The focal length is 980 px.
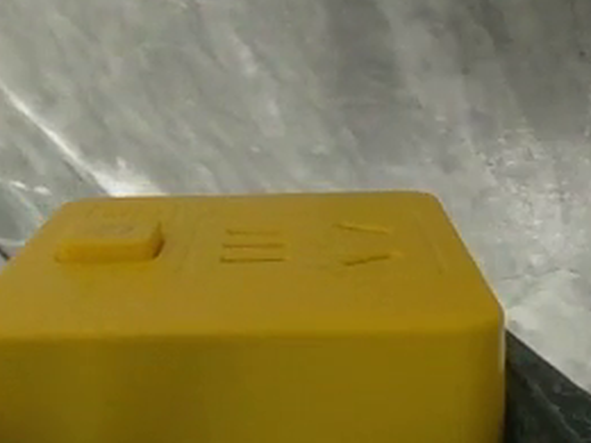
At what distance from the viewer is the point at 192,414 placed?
10.0 cm

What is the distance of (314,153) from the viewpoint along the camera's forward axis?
0.23 metres

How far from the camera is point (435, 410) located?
3.94 inches

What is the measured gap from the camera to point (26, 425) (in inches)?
4.00

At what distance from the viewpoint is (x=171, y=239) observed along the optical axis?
0.13 metres

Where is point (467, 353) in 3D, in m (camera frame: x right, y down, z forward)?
(0.017, 0.013, 0.100)

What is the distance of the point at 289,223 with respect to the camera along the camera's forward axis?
0.438 feet

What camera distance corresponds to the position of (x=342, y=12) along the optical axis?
212mm

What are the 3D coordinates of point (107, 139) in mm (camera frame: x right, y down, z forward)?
(-51, -22, 266)

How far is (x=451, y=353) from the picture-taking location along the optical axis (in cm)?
9.9

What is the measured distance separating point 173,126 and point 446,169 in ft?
0.24

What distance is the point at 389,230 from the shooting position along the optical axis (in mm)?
130

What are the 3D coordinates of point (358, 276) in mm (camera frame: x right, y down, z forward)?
(7, 6, 114)
